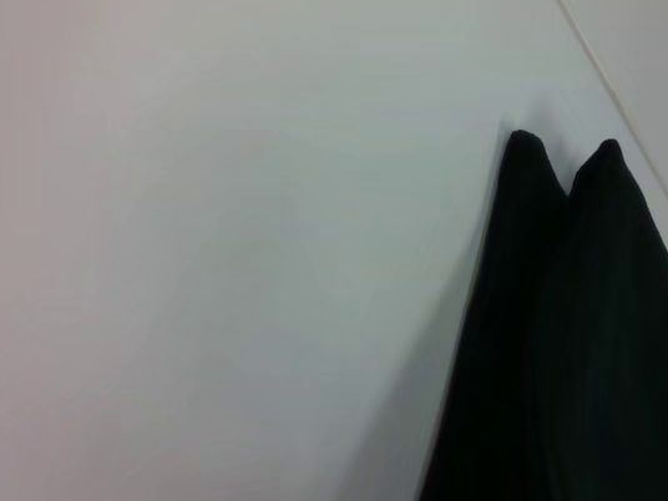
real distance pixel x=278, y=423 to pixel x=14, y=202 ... 7 centimetres.
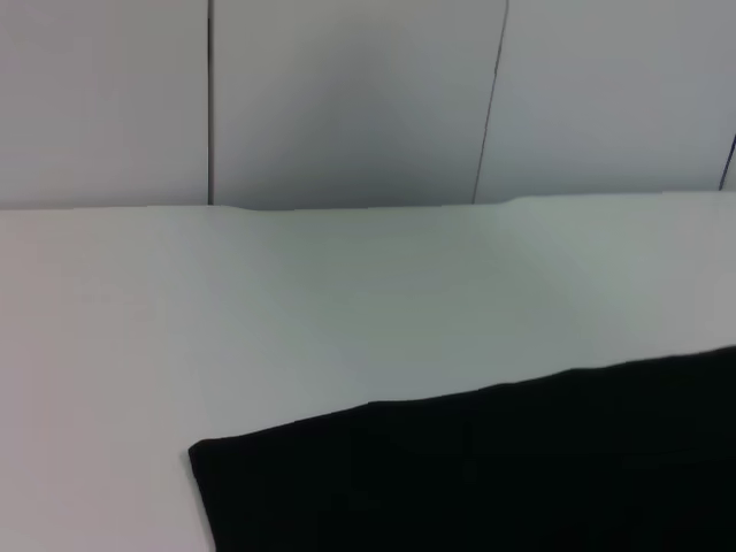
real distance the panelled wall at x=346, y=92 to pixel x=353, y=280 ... 23 centimetres.
